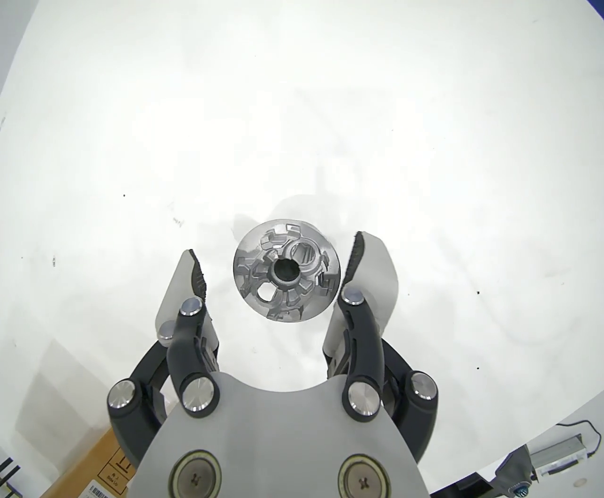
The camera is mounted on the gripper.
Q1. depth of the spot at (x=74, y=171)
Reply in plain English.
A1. The depth is 190 millimetres.

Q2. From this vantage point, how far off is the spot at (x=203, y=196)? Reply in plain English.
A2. 177 millimetres, roughly.

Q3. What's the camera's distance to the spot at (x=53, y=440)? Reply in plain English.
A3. Around 286 millimetres.

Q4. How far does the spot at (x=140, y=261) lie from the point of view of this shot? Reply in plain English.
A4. Roughly 198 millimetres from the viewpoint.

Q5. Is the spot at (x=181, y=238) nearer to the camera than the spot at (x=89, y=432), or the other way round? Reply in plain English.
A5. The spot at (x=181, y=238) is nearer.

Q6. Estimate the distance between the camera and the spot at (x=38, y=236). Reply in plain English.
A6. It's 213 millimetres away.

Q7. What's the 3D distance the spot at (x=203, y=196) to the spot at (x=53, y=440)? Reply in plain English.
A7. I get 431 millimetres.

